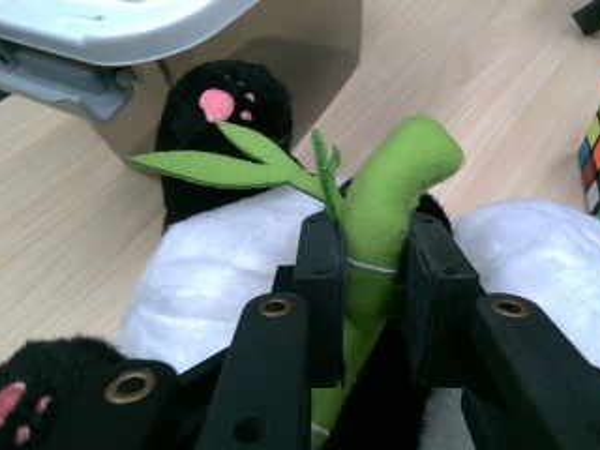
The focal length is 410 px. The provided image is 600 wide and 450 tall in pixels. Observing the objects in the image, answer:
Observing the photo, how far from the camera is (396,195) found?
0.094 m

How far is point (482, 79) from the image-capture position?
0.316m

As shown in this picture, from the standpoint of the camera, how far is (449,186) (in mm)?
259

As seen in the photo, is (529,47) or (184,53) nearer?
(184,53)

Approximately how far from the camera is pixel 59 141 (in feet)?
1.173

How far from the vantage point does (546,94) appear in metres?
0.293

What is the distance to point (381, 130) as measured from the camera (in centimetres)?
30.0

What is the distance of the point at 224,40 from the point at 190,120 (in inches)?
3.24

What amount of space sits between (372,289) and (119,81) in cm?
15.1

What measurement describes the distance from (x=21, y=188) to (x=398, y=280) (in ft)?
1.101

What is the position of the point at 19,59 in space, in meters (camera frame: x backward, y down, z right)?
(-0.215, -0.084, -0.141)

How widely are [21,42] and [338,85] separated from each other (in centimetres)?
20.8

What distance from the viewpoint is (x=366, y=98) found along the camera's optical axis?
1.061 ft

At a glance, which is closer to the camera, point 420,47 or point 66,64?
point 66,64

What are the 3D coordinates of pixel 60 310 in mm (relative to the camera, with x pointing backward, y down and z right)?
(-255, 51, -143)

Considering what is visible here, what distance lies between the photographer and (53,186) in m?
0.324

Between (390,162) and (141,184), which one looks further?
(141,184)

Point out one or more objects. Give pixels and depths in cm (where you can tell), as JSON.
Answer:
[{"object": "green bamboo stalk", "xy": [387, 201], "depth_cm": 9.4}, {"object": "green leaf", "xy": [218, 164]}, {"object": "white lidded storage box", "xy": [122, 47], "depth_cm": 16.5}]
